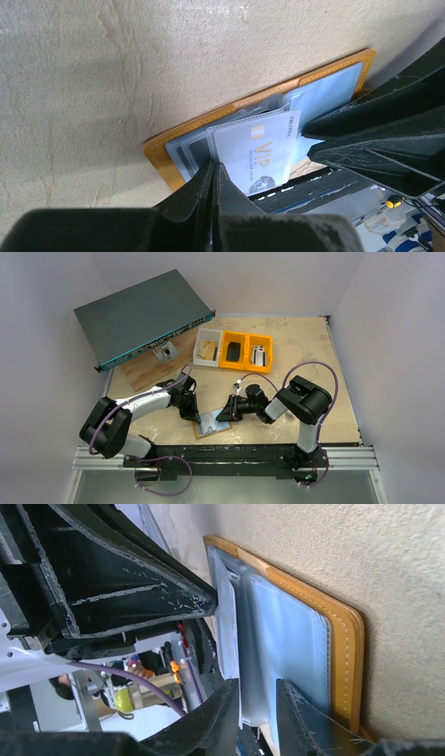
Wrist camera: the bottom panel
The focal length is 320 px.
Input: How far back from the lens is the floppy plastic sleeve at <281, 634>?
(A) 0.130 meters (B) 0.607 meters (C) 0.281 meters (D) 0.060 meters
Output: A
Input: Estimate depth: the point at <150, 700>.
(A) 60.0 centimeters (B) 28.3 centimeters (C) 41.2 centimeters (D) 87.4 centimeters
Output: D
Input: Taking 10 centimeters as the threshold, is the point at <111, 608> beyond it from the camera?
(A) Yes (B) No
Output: A
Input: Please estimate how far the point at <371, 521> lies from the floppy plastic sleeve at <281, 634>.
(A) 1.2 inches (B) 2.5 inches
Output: B
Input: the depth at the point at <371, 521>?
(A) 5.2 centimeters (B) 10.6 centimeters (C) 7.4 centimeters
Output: C
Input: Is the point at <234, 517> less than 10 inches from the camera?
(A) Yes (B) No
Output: A
